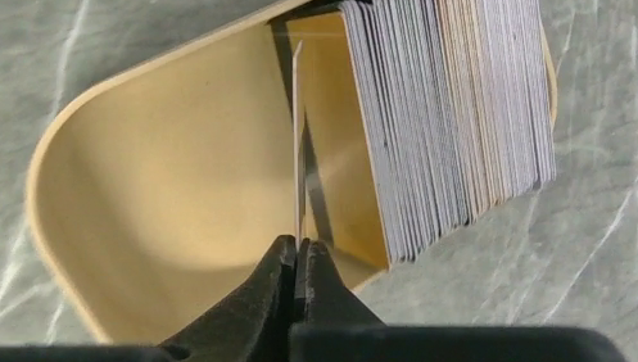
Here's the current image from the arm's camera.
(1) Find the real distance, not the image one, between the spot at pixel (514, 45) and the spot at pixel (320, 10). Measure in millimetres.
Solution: 68 millimetres
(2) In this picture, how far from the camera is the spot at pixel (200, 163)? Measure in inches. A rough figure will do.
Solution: 8 inches
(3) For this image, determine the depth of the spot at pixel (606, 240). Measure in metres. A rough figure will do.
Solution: 0.31 metres
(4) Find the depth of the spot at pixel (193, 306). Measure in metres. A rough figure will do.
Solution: 0.21 metres
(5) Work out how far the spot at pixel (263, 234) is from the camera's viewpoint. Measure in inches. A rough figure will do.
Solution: 9 inches
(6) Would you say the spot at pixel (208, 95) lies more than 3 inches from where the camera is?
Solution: yes
